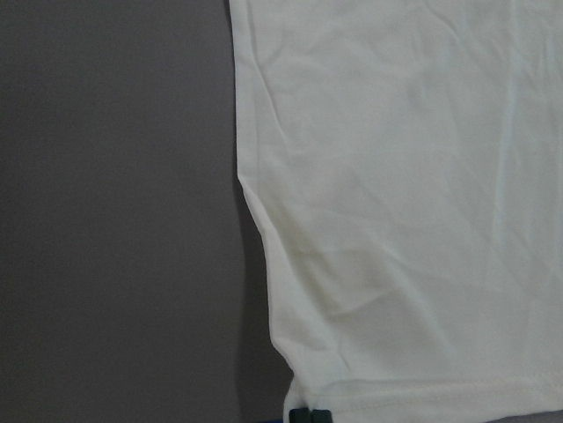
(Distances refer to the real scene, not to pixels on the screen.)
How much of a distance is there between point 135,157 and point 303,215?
85mm

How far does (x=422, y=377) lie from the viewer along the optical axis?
0.207 m

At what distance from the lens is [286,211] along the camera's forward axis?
20.1 centimetres

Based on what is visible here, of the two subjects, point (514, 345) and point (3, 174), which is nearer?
point (3, 174)

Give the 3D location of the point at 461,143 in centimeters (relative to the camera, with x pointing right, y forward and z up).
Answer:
(9.6, 22.0, 3.8)

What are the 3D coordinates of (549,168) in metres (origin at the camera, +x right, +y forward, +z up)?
(0.151, 0.231, 0.026)

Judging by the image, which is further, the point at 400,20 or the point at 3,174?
the point at 400,20

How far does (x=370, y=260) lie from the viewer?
207 mm

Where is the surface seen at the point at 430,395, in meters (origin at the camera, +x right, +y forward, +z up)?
(0.075, 0.206, -0.091)

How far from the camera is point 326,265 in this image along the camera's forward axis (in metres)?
0.203

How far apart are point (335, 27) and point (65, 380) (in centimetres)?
21.3

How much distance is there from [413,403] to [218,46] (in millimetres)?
202

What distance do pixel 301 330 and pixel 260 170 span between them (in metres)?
0.078

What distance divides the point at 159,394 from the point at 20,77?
0.519ft

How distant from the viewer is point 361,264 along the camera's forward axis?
0.206 metres

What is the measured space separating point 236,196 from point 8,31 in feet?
0.422

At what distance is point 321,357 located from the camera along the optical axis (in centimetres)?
18.9

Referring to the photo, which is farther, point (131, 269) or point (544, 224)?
point (544, 224)

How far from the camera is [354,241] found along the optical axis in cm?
20.6

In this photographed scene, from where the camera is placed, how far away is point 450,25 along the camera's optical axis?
0.715 feet

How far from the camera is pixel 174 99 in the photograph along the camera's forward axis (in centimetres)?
19.7
